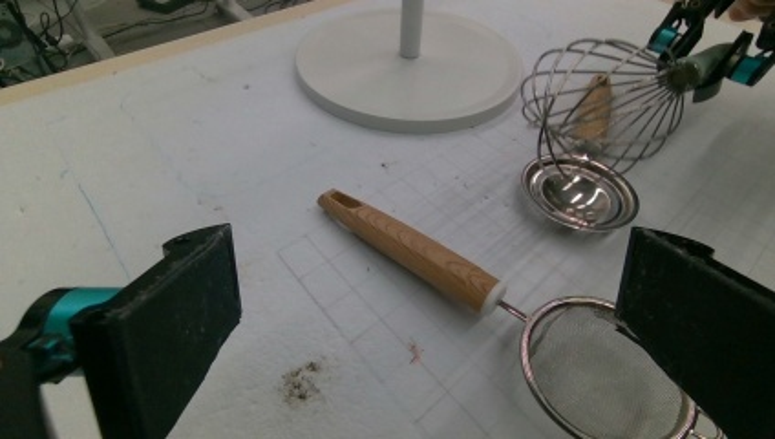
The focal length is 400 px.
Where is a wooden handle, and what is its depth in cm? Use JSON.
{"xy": [426, 258], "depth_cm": 20.6}
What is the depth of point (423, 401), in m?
0.181
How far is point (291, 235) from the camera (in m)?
0.240
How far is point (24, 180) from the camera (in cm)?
26.2
